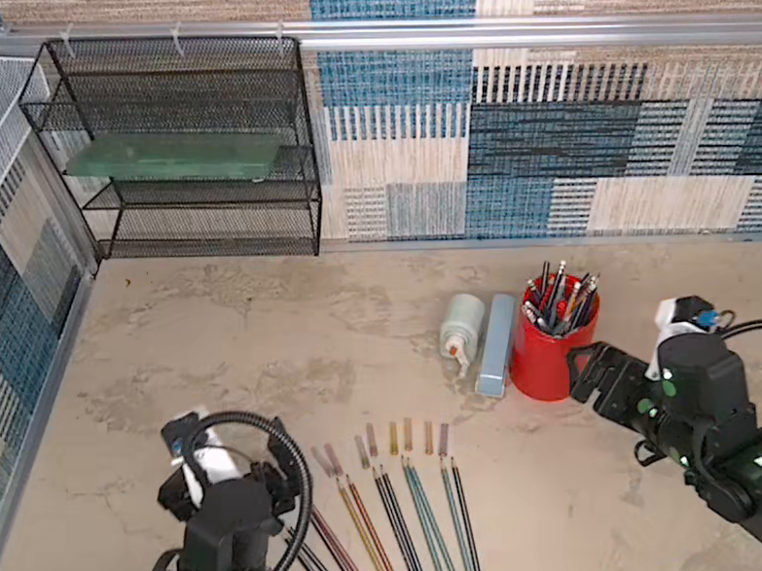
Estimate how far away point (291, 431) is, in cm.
101.6
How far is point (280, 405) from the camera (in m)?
1.046
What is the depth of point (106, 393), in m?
1.056
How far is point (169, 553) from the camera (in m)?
0.624
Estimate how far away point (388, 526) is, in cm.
92.3
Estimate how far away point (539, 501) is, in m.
0.948
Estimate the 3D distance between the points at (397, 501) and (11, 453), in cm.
55.9
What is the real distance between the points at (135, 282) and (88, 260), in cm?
12.2
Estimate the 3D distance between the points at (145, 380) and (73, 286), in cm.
28.4
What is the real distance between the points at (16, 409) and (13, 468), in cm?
8.3
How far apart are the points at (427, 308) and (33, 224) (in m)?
0.607
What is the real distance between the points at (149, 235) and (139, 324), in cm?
18.8
